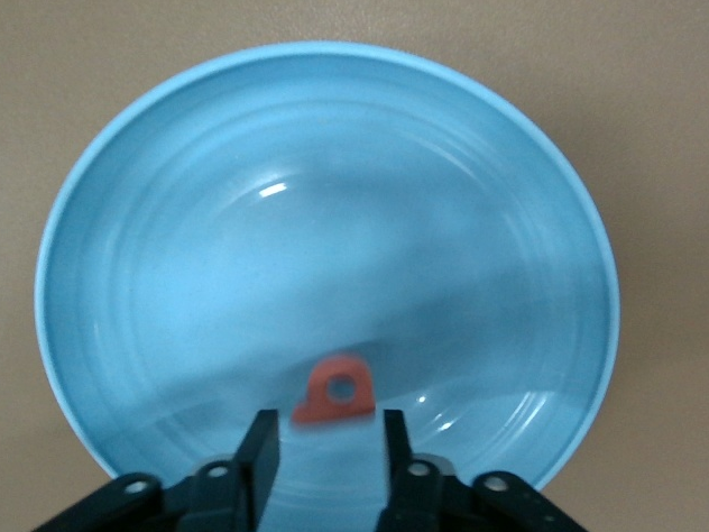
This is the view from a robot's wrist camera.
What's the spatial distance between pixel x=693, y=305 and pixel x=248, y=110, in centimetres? ~18.5 centimetres
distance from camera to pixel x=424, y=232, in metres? I'd estimate 0.157 metres.
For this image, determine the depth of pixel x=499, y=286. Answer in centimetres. 16.2 centimetres from the camera.
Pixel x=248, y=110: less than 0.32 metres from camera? Yes
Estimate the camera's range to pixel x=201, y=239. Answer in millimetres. It's roughly 156 millimetres from the lens.
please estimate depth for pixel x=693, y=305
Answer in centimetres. It's roughly 17.2 centimetres from the lens.
